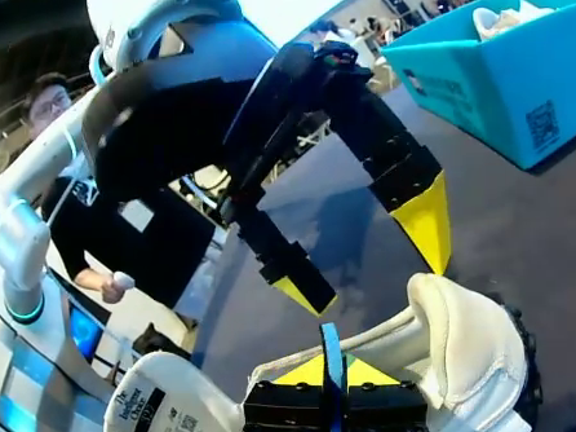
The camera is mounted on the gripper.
Depth-wise, which is further back, the surface at (441, 352) or the surface at (217, 382)?
=> The surface at (217, 382).
Which is further off, the surface at (398, 29) or the surface at (541, 179)?
=> The surface at (398, 29).
Which sits further from the lens, the surface at (499, 365) or the surface at (487, 289)?
=> The surface at (487, 289).
From the camera, how far is the surface at (282, 175) in millimeters?
=> 859 millimeters.
Judging from the image, how far is the surface at (398, 29) from the surface at (499, 365) in millimeters?
=> 5290 millimeters.
Straight-line distance, the surface at (282, 175) to the surface at (217, 382) in millimeters?
=> 635 millimeters.
